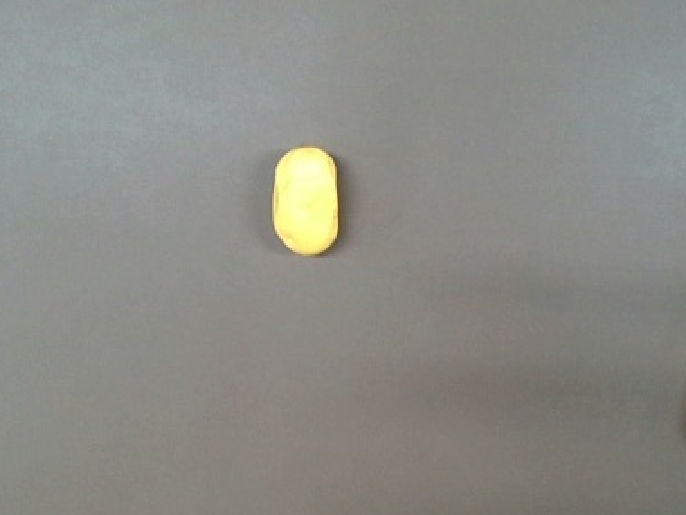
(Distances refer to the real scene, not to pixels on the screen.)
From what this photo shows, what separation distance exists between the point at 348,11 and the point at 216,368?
34.6 centimetres

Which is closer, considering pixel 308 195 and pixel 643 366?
pixel 308 195

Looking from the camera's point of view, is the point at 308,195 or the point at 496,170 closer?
the point at 308,195

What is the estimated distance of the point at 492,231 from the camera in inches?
25.33

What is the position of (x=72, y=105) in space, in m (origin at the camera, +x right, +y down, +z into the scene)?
(-0.243, -0.136, 0.643)

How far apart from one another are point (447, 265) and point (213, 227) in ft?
0.720

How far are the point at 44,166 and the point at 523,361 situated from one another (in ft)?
1.576

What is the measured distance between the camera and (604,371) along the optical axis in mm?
653

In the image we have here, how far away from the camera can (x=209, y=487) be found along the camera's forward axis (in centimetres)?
67.7

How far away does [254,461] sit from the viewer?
0.673 metres

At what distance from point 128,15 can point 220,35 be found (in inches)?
3.25

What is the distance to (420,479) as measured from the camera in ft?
2.198

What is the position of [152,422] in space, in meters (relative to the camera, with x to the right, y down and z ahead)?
(-0.186, 0.161, 0.672)

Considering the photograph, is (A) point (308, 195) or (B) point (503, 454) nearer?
(A) point (308, 195)

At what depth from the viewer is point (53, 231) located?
656mm

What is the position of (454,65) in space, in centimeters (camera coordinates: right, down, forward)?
(9.9, -16.8, 63.0)

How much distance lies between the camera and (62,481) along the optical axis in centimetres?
68.1

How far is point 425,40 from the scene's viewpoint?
629mm

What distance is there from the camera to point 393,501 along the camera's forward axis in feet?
2.208

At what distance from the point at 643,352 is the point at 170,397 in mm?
455

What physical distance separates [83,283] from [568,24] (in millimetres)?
498
